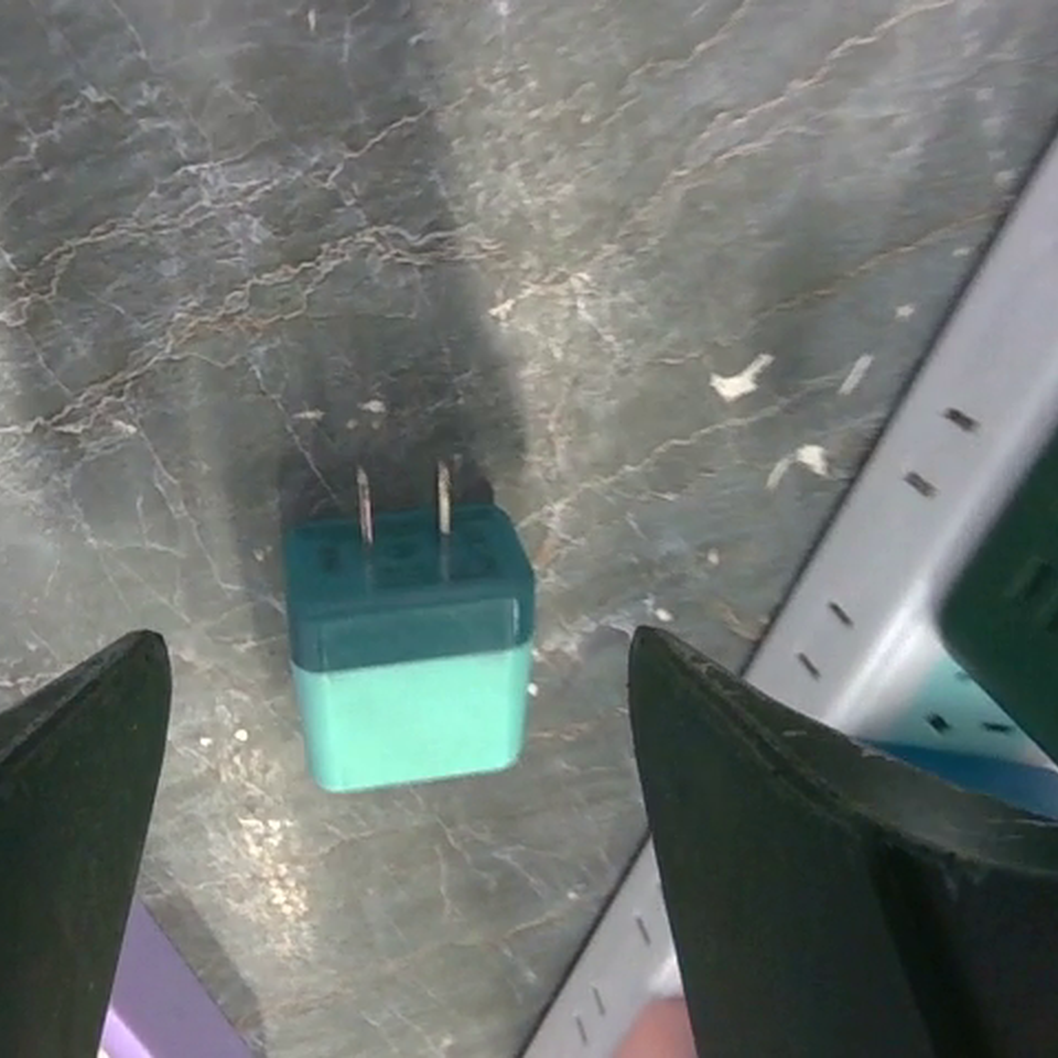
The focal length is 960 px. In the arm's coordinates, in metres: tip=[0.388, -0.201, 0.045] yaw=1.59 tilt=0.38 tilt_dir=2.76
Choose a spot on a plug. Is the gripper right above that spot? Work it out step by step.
Plug: pixel (408, 578)
Going straight down, the gripper lands at: (391, 636)
Error right in the picture ≈ 0.004 m
Error up in the picture ≈ 0.007 m
Picture right, in the arm's axes = (cos(yaw), sin(yaw)) = (cos(1.59), sin(1.59)) = (-0.019, 1.000)
Picture up, in the arm's axes = (-sin(yaw), cos(yaw)) = (-1.000, -0.019)
Move = error right * picture right + error up * picture up = 0.004 * (-0.019, 1.000) + 0.007 * (-1.000, -0.019) = (-0.007, 0.004) m
New position = tip + move = (0.388, -0.201) + (-0.007, 0.004) = (0.381, -0.197) m
Length of the move = sqrt((-0.007)^2 + 0.004^2) = 0.008 m
Lined up (within 0.02 m)? 0.008 < 0.02, so yes
